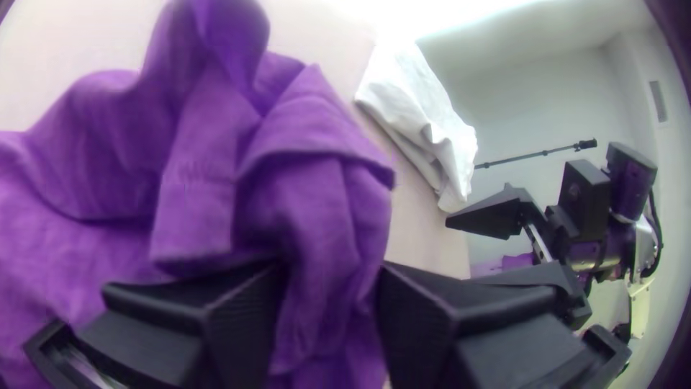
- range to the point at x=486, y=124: 141 centimeters
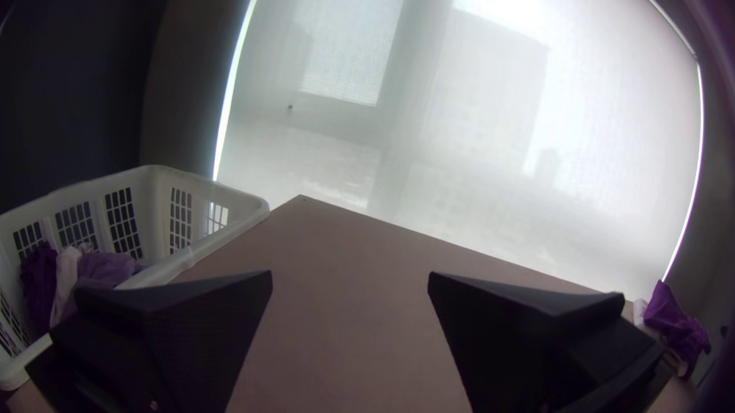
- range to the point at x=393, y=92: 61 centimeters
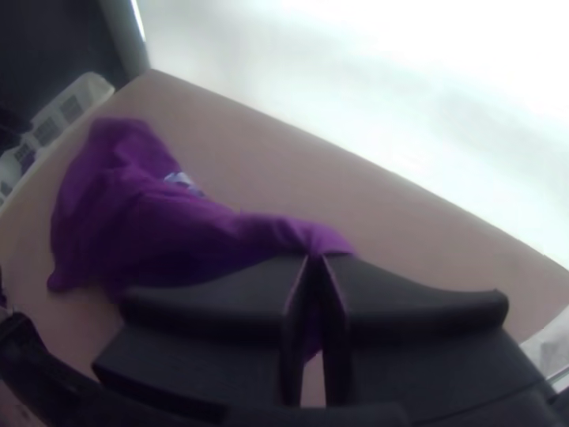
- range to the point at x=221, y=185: 38 centimeters
